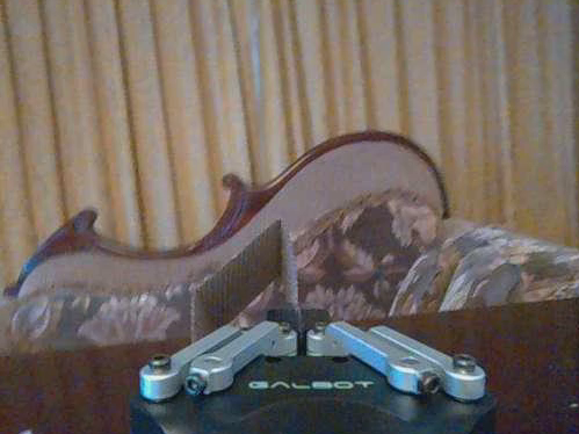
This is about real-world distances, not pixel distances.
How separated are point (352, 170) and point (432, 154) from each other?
2.523 feet

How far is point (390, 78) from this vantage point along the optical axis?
2.237m

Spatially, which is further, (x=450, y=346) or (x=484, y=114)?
(x=484, y=114)

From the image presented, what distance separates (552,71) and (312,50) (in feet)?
3.937

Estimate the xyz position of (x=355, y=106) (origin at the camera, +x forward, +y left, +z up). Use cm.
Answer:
(224.1, -32.5, 54.6)

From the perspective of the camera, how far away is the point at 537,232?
91.98 inches

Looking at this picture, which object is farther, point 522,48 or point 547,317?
point 522,48

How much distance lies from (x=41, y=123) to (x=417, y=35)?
186.6 centimetres

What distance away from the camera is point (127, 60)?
2118mm

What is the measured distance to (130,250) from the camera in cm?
172.4

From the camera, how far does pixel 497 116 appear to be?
2278 mm

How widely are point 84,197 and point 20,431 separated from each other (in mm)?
1987

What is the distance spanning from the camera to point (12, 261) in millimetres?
2218

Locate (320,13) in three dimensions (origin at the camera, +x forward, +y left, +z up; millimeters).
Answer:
(2175, -151, 982)

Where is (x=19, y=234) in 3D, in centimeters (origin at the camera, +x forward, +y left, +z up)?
(219.6, 134.3, -9.0)

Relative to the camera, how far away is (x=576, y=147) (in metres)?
2.305

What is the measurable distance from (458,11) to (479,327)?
83.63 inches

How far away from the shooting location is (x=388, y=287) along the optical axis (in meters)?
1.435

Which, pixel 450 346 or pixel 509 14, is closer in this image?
pixel 450 346

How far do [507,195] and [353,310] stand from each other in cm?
132.5

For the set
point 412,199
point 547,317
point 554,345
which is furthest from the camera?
point 412,199

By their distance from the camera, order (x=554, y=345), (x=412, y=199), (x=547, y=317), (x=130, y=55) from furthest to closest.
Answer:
(x=130, y=55), (x=412, y=199), (x=547, y=317), (x=554, y=345)

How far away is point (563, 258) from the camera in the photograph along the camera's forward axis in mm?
1042
